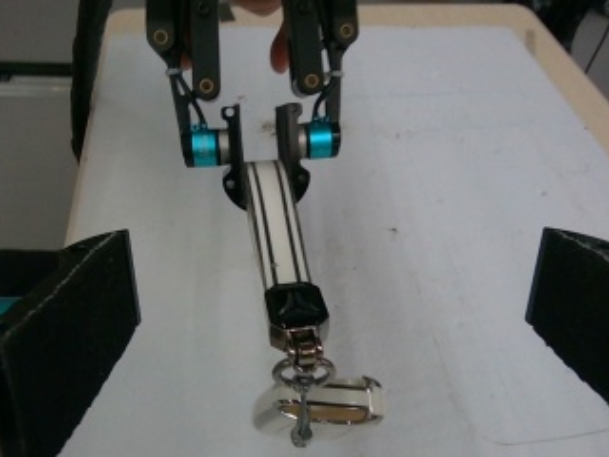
Weighing the surface at 377,284 against the surface at 398,65 for camera distance, the nearer is the surface at 377,284.
The distance from the camera to the surface at 109,103 comes out to 40.3 centimeters.
The picture puts the surface at 295,58 at a depth of 15.4 centimeters.
Seen from the camera, the surface at 455,204 lies at a depth of 37.0 centimeters.
Measured from the camera, the surface at 459,181 is 38.6 centimeters away.
